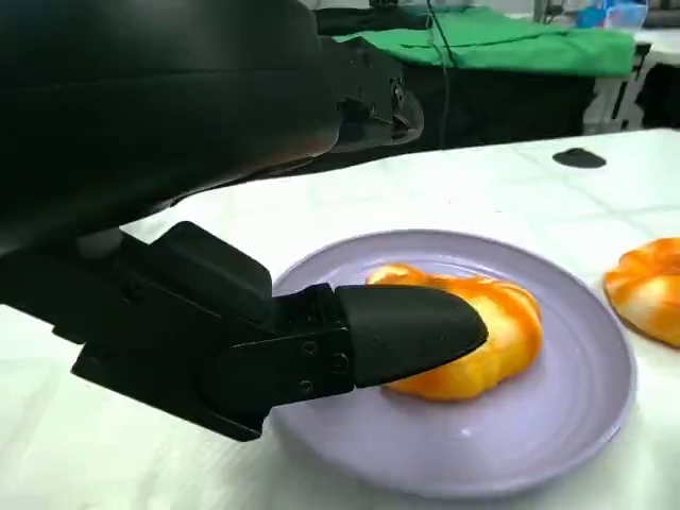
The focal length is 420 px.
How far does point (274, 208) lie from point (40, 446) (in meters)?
0.283

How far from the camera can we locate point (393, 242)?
1.085ft

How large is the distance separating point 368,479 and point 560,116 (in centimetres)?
87.1

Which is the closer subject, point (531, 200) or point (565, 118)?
point (531, 200)

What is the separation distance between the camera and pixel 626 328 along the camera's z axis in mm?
267

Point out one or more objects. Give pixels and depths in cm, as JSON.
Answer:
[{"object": "plate", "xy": [563, 420], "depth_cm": 21.0}]

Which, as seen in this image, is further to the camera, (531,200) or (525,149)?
(525,149)

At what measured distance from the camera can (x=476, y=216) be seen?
0.409m

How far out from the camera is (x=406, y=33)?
0.863 meters

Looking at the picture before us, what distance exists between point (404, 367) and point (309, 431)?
0.368ft

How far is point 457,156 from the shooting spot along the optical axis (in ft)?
1.819

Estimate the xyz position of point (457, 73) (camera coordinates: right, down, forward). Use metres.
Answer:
(0.202, -0.332, 0.753)

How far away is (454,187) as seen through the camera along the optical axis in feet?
1.540

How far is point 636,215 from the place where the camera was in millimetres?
398

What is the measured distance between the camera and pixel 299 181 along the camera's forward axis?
0.499 meters

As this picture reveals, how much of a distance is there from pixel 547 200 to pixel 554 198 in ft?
0.035

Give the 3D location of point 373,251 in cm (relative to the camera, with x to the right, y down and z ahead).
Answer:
(2.2, -0.4, 32.8)
